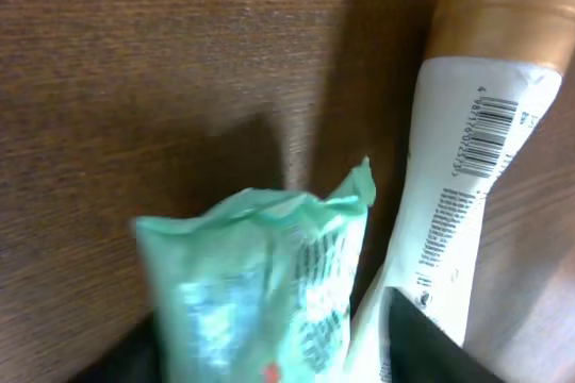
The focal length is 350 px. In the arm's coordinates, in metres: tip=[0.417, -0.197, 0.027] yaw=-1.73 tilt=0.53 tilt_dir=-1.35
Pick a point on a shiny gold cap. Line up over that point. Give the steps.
Shiny gold cap: at (526, 31)
Where the gripper would land: (269, 314)
Error right in the image ≈ 0.089 m
Error up in the image ≈ 0.079 m
Image right, in the arm's axes = (cos(yaw), sin(yaw)) = (cos(-1.73), sin(-1.73)) = (-0.159, -0.987)
Image up, in the arm's axes = (-sin(yaw), cos(yaw)) = (0.987, -0.159)
Move = error right × image right + error up × image up = 0.089 × (-0.159, -0.987) + 0.079 × (0.987, -0.159) = (0.064, -0.100) m
Goal = tip + move = (0.417, -0.197) + (0.064, -0.100) = (0.481, -0.297) m
Length of the move = √(0.064² + (-0.100)²) = 0.119 m
Lined up before moving (within 0.02 m)? 0.119 ≥ 0.02, so no
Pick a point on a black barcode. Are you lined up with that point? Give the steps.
Black barcode: at (493, 111)
Where the gripper would land: (269, 314)
Error right in the image ≈ 0.083 m
Error up in the image ≈ 0.054 m
Image right, in the arm's axes = (cos(yaw), sin(yaw)) = (cos(-1.73), sin(-1.73)) = (-0.159, -0.987)
Image up, in the arm's axes = (-sin(yaw), cos(yaw)) = (0.987, -0.159)
Move = error right × image right + error up × image up = 0.083 × (-0.159, -0.987) + 0.054 × (0.987, -0.159) = (0.040, -0.091) m
Goal = tip + move = (0.417, -0.197) + (0.040, -0.091) = (0.457, -0.288) m
Length of the move = √(0.040² + (-0.091)²) = 0.099 m
Lined up (within 0.02 m)? 0.099 ≥ 0.02, so no
